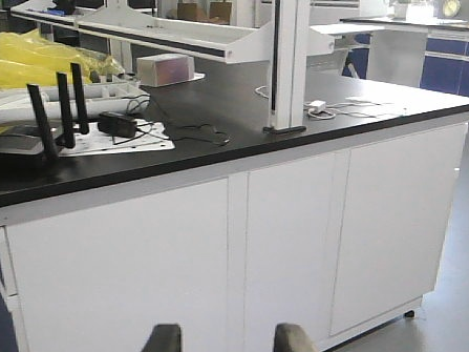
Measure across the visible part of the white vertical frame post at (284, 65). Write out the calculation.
Real span ≈ 9.1 cm
Edges: (270, 65), (306, 66)
Apparent span = √((306 − 270)² + (66 − 65)²) = 36 px
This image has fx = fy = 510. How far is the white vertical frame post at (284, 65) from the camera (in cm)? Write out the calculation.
Depth = focal length × real span / apparent span = 510 × 9.1 / 36 = 128.9 cm
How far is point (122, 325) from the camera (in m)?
1.20
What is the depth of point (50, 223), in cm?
100.8
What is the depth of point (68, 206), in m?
1.01
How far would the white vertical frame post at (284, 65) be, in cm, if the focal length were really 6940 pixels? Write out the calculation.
Depth = focal length × real span / apparent span = 6940 × 9.1 / 36 = 1754.3 cm
